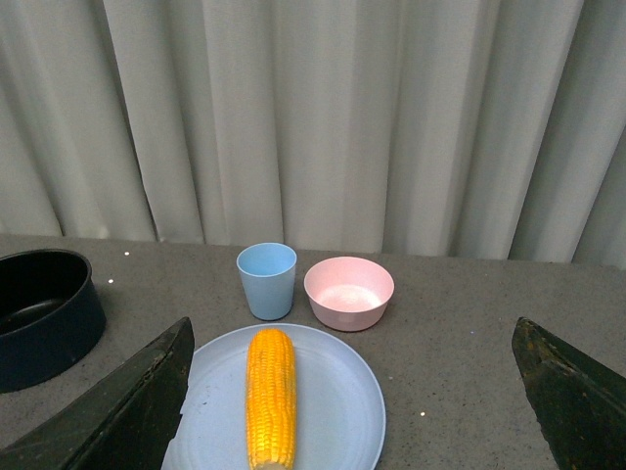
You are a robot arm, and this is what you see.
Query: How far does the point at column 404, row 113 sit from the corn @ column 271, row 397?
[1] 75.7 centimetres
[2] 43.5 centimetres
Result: 2
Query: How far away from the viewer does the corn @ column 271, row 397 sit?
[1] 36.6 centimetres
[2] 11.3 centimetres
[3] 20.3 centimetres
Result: 1
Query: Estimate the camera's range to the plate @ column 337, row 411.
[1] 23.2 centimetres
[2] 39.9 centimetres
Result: 2
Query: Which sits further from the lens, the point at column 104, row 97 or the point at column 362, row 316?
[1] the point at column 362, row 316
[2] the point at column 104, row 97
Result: 2
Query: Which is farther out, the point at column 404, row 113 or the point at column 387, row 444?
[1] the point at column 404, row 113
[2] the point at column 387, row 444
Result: 1
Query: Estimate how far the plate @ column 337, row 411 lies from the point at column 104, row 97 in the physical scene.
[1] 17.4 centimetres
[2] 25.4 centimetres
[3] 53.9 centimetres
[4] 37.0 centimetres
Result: 3
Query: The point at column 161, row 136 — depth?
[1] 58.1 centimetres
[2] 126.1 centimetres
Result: 1
